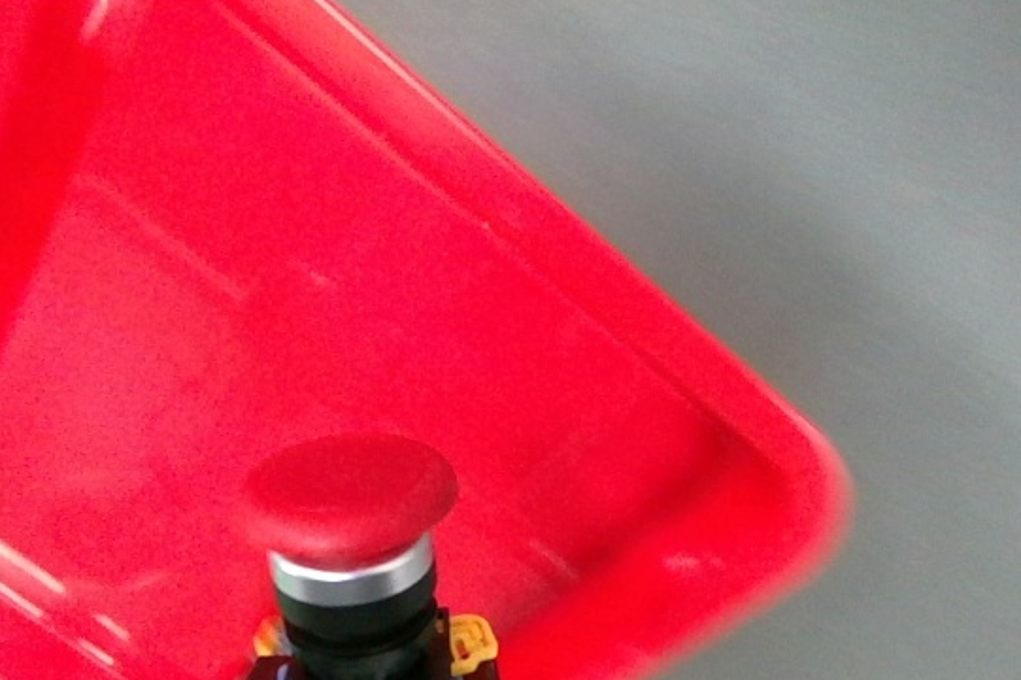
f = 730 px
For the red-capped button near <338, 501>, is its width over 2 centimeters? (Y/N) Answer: Y
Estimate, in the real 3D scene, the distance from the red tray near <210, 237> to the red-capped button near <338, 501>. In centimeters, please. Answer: Approximately 13.7 centimeters.
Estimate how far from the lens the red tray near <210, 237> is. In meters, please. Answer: Close to 0.233 meters.
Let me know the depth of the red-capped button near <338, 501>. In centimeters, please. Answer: Close to 13.4 centimeters.
